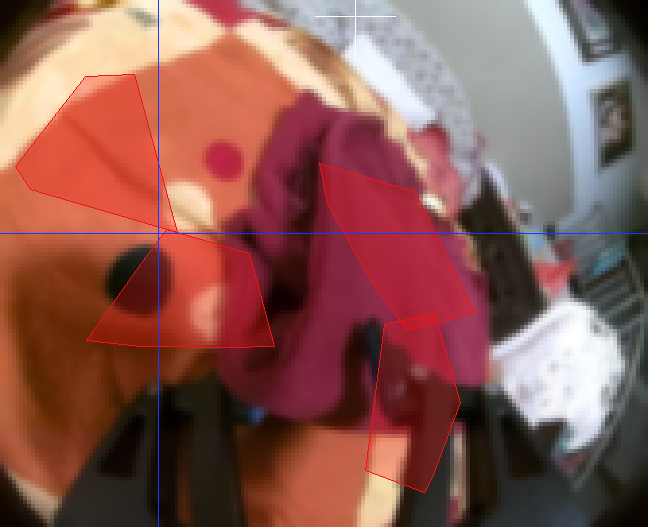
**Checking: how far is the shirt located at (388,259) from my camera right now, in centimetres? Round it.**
Maybe 17 centimeters.

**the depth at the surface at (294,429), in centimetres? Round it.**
Roughly 10 centimeters from the viewpoint.

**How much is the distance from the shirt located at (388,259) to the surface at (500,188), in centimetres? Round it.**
It comes to 151 centimeters.

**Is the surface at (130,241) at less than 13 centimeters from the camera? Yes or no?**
yes

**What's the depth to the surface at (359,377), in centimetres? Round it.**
Maybe 10 centimeters.

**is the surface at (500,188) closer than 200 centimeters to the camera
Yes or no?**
yes

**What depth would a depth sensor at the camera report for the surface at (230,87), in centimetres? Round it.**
About 14 centimeters.

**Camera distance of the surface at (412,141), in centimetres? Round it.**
I'd estimate 52 centimeters.

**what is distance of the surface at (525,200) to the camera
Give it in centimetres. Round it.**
Depth: 140 centimeters.

